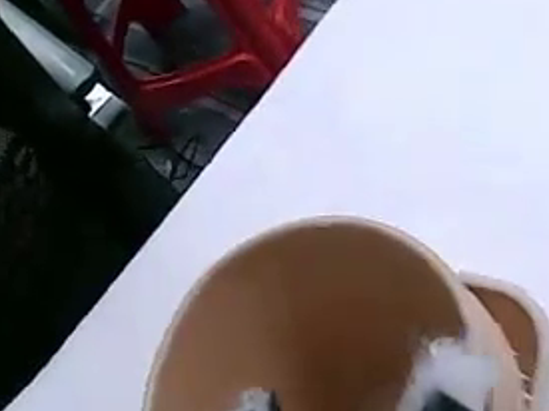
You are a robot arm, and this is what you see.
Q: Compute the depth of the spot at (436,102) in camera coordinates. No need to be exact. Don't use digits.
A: three hundred ninety-three millimetres
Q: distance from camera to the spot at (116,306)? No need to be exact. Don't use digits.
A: four hundred five millimetres
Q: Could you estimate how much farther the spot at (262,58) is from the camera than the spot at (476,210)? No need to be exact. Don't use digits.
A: seven hundred twenty-eight millimetres
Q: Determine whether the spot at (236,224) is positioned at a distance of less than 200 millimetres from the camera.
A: no
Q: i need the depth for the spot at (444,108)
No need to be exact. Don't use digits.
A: three hundred ninety millimetres
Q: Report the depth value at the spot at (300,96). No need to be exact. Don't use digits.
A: four hundred twenty-one millimetres
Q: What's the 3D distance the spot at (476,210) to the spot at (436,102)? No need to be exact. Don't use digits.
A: fifty-six millimetres
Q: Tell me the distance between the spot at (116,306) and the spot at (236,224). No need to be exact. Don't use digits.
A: sixty-five millimetres
